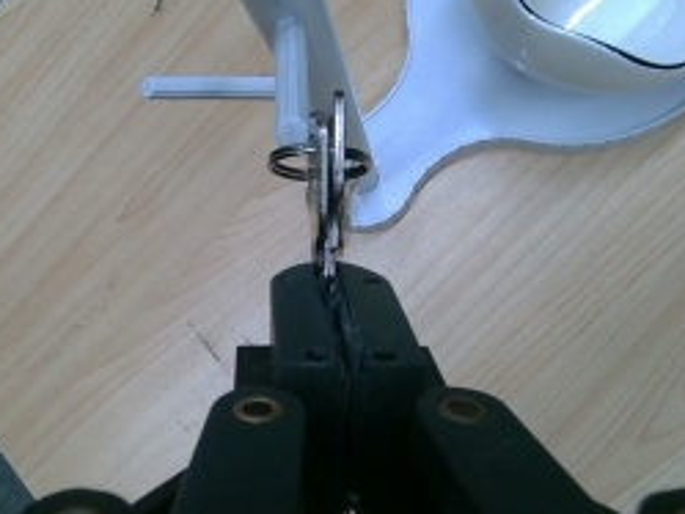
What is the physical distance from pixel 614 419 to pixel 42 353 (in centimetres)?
32.7

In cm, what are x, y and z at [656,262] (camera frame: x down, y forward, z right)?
(0.3, 31.8, 15.4)

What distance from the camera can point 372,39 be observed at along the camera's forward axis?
353 mm

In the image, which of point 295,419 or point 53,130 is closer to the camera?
point 295,419

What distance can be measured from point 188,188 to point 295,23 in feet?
0.744

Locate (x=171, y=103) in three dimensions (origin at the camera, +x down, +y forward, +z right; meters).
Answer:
(-0.096, 0.366, -0.107)

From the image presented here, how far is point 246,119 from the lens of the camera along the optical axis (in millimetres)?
357

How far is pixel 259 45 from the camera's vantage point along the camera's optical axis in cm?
36.3

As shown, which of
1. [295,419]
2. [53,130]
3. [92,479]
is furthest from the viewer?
[53,130]

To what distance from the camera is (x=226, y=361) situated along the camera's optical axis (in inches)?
13.32

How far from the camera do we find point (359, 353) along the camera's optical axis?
0.084 meters

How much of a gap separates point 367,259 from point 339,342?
0.248 metres

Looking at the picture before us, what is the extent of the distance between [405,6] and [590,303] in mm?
192

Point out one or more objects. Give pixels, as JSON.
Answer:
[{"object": "peg", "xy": [292, 83]}]

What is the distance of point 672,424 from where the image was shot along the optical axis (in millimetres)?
307

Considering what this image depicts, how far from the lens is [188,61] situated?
1.207 feet

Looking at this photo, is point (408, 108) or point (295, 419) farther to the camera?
point (408, 108)

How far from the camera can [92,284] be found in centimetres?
35.7
